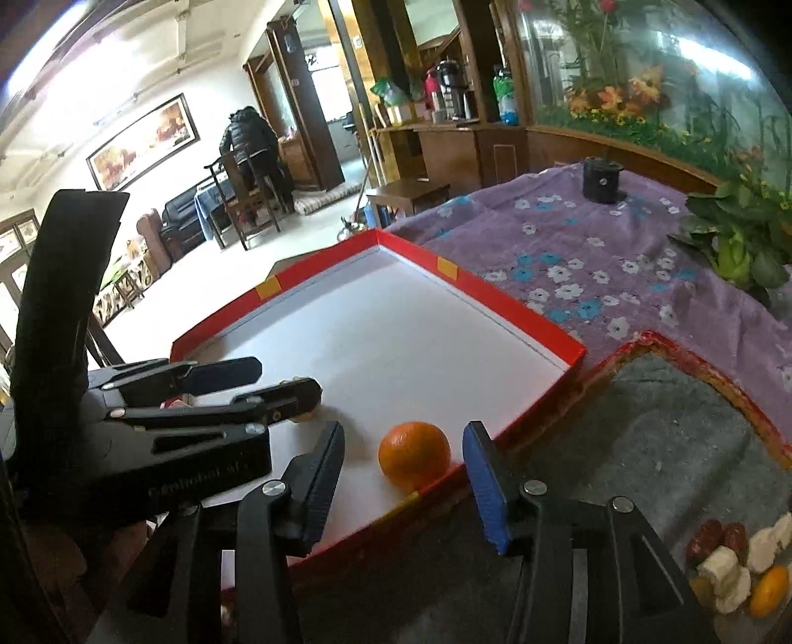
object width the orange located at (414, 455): 34mm
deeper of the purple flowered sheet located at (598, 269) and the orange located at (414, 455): The purple flowered sheet
